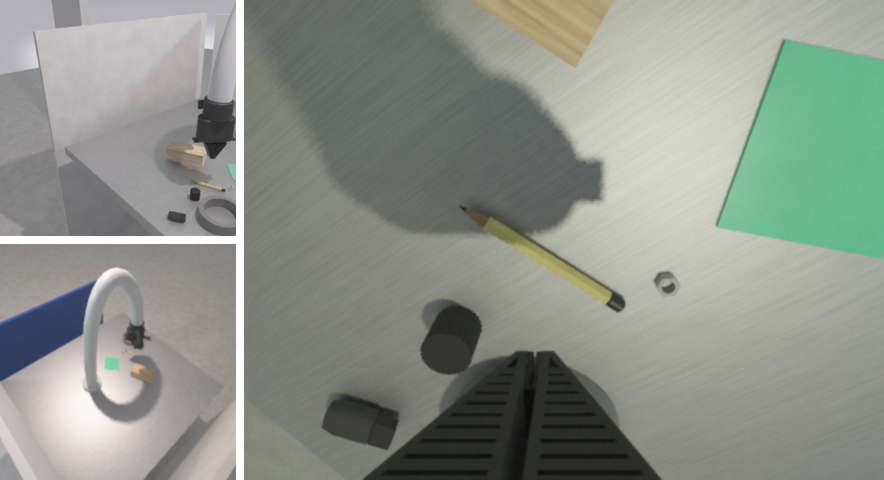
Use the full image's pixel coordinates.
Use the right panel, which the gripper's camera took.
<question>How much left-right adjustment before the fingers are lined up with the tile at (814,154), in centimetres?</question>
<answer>11 cm right</answer>
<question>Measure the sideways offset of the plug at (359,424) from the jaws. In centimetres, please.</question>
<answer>10 cm left</answer>
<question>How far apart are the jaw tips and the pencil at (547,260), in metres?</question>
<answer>0.08 m</answer>
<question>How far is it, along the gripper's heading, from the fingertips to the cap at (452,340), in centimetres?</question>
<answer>6 cm</answer>
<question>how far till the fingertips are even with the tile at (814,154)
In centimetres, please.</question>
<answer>8 cm</answer>
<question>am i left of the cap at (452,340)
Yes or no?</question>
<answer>No</answer>
